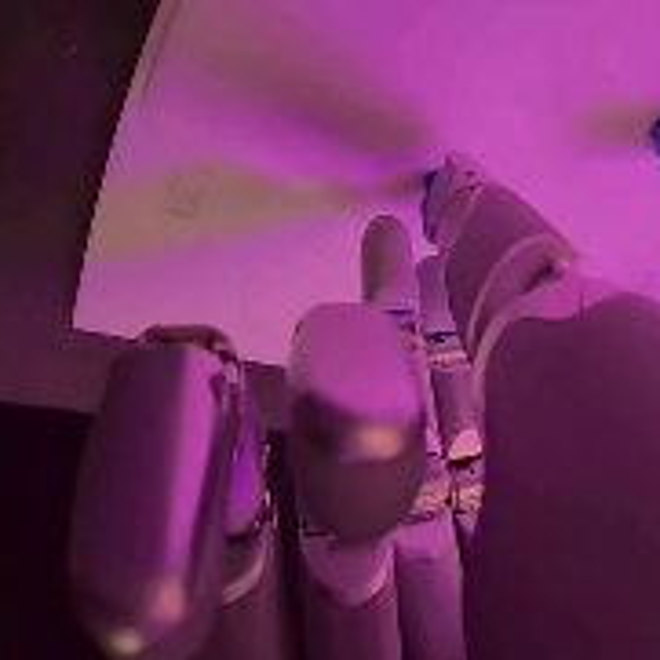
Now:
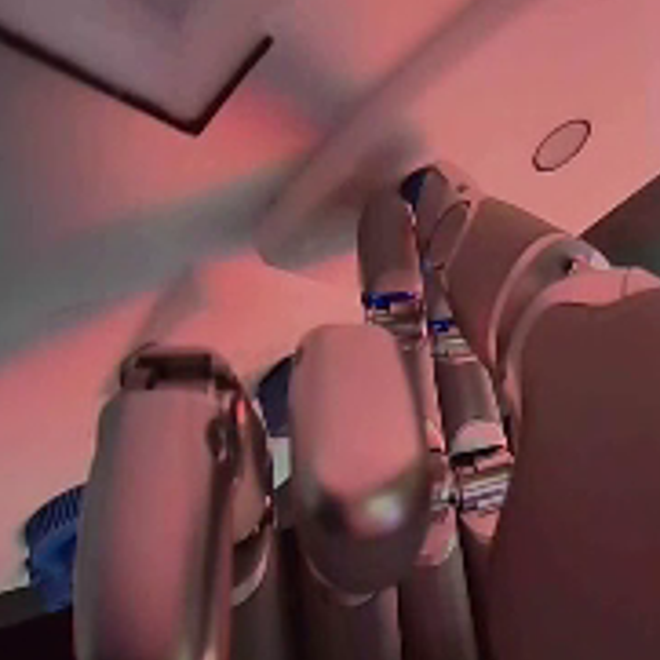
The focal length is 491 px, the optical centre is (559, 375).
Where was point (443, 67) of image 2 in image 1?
out of view
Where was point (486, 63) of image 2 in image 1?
out of view
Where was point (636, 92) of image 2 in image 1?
out of view
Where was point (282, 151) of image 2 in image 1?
out of view
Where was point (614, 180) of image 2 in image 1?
out of view
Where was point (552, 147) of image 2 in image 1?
out of view
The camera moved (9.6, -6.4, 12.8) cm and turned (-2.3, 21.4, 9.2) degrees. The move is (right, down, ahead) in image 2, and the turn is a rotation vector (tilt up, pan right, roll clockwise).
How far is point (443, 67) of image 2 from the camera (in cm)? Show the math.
In image 1: out of view, so can't triangulate
Depth by eye ~ 10.2 cm
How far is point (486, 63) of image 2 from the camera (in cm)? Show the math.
In image 1: out of view, so can't triangulate
Depth by eye ~ 10.9 cm
